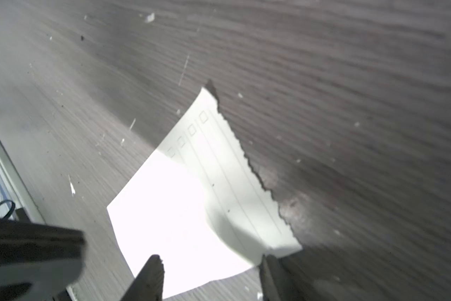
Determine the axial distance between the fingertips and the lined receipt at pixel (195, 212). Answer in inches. 1.1 in.
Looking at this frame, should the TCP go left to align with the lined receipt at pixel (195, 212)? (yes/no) Yes.
